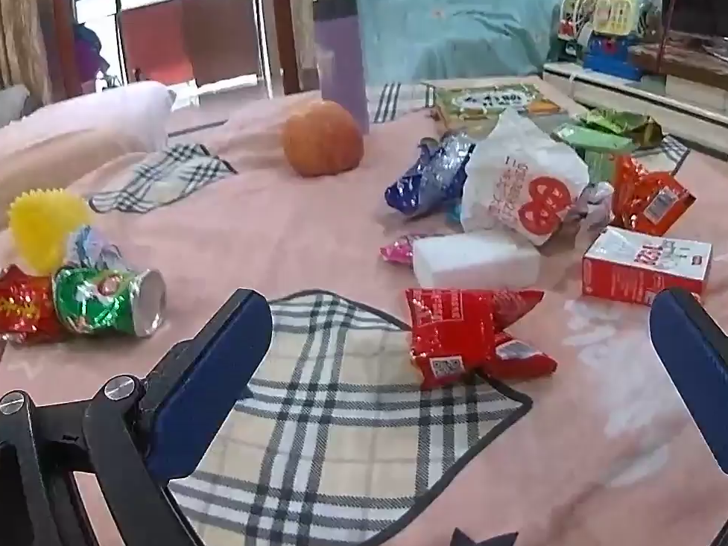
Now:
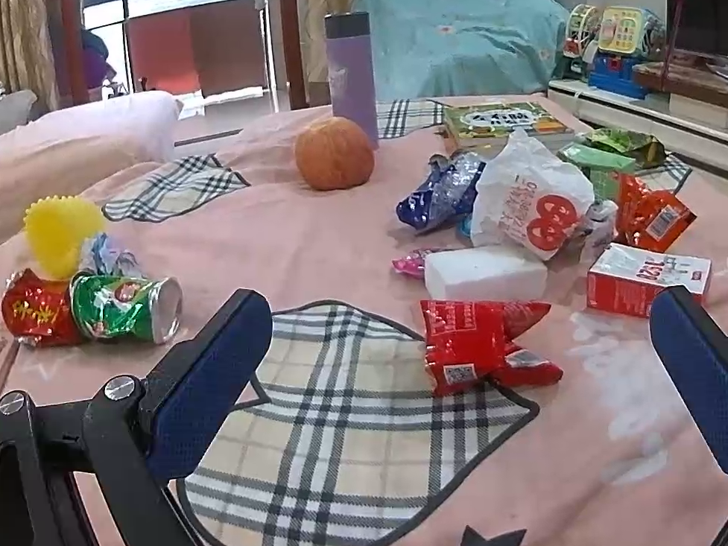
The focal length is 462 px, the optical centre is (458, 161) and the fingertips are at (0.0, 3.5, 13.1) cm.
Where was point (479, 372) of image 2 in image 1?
[467, 364]
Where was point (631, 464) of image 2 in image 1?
[629, 462]
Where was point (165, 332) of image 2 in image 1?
[147, 326]
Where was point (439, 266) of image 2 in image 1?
[427, 252]
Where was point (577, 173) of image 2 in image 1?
[570, 153]
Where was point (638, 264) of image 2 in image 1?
[635, 249]
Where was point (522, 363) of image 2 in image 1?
[513, 355]
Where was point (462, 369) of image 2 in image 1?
[449, 361]
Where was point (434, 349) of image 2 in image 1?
[420, 341]
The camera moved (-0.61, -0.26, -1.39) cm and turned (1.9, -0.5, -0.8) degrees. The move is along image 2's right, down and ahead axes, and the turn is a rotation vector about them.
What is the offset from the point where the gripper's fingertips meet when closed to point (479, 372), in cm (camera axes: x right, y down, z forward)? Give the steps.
In image 1: (467, 364)
Lens distortion: too large to triangulate
Estimated depth ~ 22.2 cm
Right of the camera ~ 1.1 cm
Down from the camera ~ 11.0 cm
From the fingertips = (right, down, depth) - fingertips = (1.1, 11.0, 22.2) - (0.0, 3.5, 13.1) = (1.1, 7.5, 9.1) cm
Would closing now pinch that exact spot? no
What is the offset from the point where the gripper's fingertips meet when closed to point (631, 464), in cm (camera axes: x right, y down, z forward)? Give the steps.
In image 1: (629, 462)
Lens distortion: too large to triangulate
Estimated depth ~ 18.3 cm
Right of the camera ~ 8.7 cm
Down from the camera ~ 15.2 cm
From the fingertips = (right, down, depth) - fingertips = (8.7, 15.2, 18.3) - (0.0, 3.5, 13.1) = (8.7, 11.7, 5.2) cm
Would closing now pinch that exact spot? no
